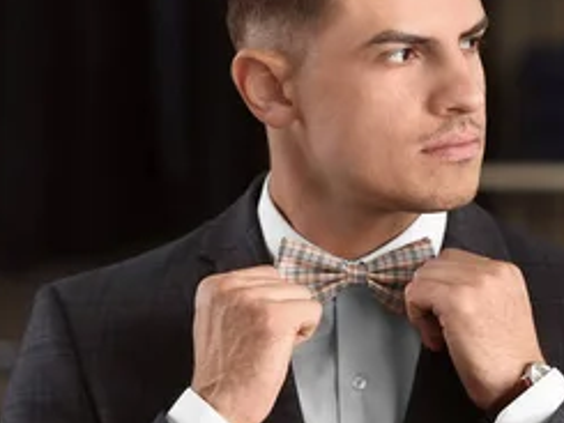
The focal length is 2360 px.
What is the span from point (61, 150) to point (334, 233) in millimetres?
2373

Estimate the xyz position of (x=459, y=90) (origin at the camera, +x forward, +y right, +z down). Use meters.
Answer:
(1.57, 0.12, -0.08)

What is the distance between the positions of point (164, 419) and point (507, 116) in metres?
2.74

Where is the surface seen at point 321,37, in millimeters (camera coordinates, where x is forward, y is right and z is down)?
(1612, 27, -118)

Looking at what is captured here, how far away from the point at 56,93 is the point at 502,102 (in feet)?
2.67

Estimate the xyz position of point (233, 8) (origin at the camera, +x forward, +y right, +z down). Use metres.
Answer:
(1.70, -0.03, -0.15)

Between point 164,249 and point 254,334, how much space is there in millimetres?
237

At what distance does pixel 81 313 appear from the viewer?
172 centimetres

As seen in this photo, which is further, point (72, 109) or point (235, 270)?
point (72, 109)

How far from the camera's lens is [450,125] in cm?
158

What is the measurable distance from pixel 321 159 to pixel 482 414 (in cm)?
21

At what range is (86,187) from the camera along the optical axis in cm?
399

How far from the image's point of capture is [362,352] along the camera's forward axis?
1678mm

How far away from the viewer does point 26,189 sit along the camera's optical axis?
13.1 ft

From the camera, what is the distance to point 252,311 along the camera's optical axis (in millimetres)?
1570

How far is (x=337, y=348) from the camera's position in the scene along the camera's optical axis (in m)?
1.69

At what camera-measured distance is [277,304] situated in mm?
1569

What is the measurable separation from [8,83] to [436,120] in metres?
2.52

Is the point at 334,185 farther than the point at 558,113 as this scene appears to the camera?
No

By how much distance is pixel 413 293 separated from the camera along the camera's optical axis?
157 cm
